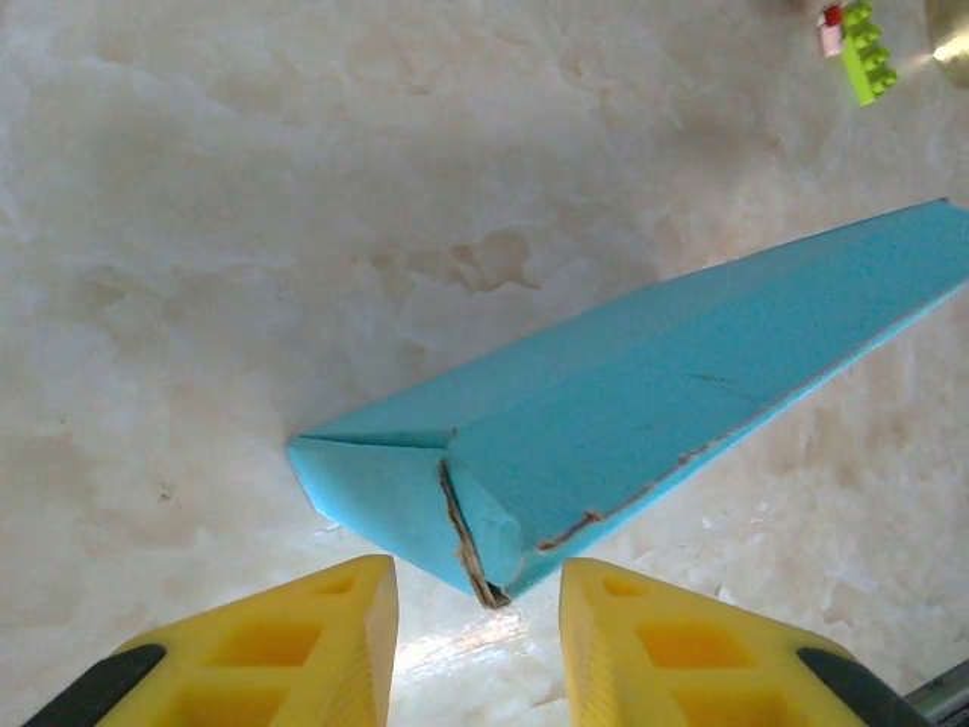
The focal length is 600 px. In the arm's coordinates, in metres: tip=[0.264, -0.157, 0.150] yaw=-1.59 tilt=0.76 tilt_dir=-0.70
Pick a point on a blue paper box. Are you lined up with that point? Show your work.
Blue paper box: at (495, 468)
Where the gripper would land, going straight down: (479, 585)
Offset right in the image ~ 0.003 m
Offset up in the image ~ 0.019 m
Image right, in the arm's axes = (cos(yaw), sin(yaw)) = (cos(-1.59), sin(-1.59)) = (-0.019, -1.000)
Image up, in the arm's axes = (-sin(yaw), cos(yaw)) = (1.000, -0.019)
Move = offset right * image right + offset up * image up = 0.003 * (-0.019, -1.000) + 0.019 * (1.000, -0.019) = (0.019, -0.003) m
Target = tip + move = (0.264, -0.157) + (0.019, -0.003) = (0.283, -0.160) m
Length of the move = sqrt(0.019**2 + (-0.003)**2) = 0.019 m
Lined up (within 0.02 m)? 0.019 < 0.02, so yes
